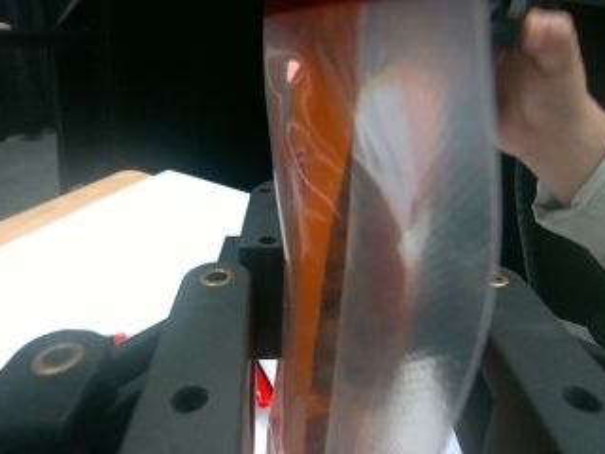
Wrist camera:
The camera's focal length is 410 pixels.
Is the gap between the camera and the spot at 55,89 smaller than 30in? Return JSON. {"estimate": false}
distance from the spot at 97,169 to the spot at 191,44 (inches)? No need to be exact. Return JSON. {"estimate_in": 23}
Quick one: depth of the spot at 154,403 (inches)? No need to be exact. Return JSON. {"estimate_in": 2}
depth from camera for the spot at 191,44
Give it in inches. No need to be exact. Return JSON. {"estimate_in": 44}
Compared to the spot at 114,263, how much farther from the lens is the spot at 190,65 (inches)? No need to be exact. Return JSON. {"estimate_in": 29}
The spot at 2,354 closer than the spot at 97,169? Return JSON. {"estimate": true}
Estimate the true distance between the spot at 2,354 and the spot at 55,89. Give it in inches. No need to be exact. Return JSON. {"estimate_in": 49}
